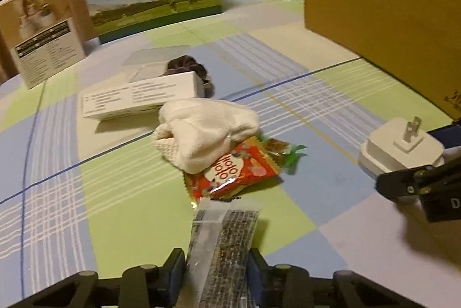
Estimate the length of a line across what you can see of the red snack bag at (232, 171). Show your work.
Real size ≈ 6.7 cm
Endpoints: (188, 192), (269, 154)
Size in pixels = sqrt((269 - 188)^2 + (192 - 154)^2) = 89 px
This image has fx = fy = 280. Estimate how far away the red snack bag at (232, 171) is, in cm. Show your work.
Depth = focal length * real size / size in pixels = 280 * 6.7 / 89 = 21.1 cm
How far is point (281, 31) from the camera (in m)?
0.417
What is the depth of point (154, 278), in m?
0.106
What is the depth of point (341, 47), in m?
0.364
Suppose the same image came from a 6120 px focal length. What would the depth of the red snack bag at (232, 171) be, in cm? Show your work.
Depth = focal length * real size / size in pixels = 6120 * 6.7 / 89 = 460.7 cm
